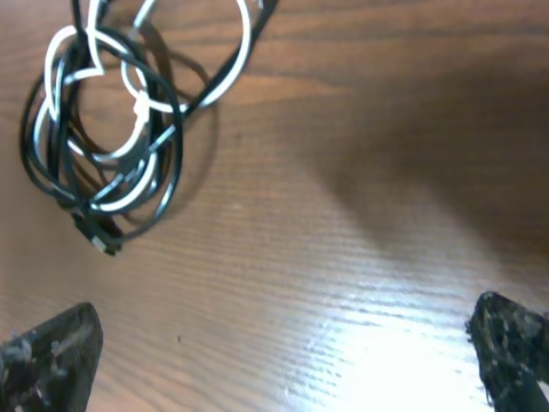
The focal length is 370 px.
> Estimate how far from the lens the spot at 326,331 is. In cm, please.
16.3 cm.
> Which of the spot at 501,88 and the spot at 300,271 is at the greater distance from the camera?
The spot at 300,271.
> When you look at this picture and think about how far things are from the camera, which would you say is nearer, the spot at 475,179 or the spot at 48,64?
The spot at 475,179.
